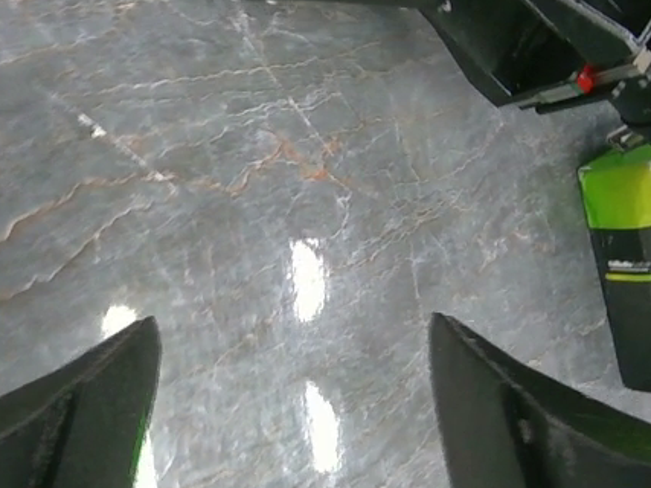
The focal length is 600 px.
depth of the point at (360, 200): 32.1 cm
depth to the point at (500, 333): 38.9 cm
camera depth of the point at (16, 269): 21.9 cm
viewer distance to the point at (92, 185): 23.7 cm
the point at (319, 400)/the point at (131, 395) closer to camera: The point at (131, 395)
